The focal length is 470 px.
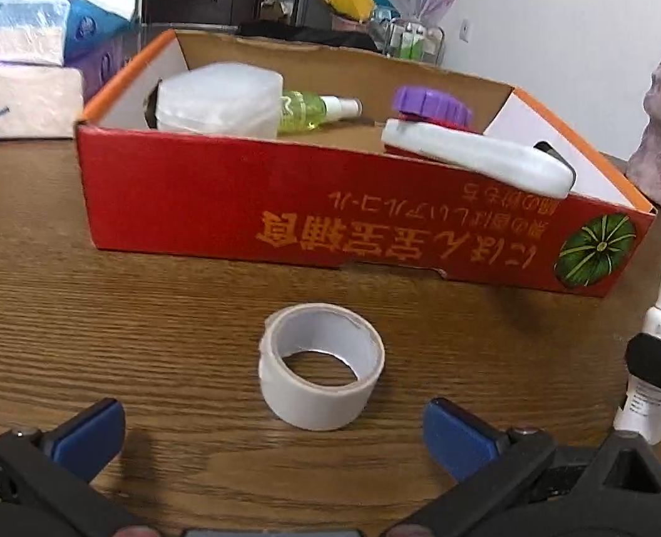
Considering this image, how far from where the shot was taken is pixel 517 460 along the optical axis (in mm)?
83

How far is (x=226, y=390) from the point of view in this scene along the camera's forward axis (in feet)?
0.580

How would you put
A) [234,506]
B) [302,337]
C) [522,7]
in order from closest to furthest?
[234,506] < [302,337] < [522,7]

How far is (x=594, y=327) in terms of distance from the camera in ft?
0.852

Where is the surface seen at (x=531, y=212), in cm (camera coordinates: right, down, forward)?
(10.7, -3.0, 23.1)

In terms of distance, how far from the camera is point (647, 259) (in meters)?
0.355

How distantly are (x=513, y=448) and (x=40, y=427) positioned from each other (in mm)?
158

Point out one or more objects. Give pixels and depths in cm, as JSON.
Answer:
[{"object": "white tape roll", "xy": [320, 364], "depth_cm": 19.6}, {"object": "red box", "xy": [340, 215], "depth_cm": 22.3}]

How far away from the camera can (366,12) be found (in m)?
2.210

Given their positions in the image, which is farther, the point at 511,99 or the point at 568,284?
the point at 511,99

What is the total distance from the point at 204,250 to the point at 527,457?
18.5 cm

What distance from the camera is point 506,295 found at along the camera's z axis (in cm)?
26.4

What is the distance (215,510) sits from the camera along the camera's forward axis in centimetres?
13.8

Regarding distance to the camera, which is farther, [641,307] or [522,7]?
[522,7]

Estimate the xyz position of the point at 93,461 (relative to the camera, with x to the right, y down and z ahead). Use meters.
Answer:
(-0.061, 0.051, 0.104)

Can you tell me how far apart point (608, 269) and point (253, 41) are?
329 millimetres

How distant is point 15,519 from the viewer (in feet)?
0.165

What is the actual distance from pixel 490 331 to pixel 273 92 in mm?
165
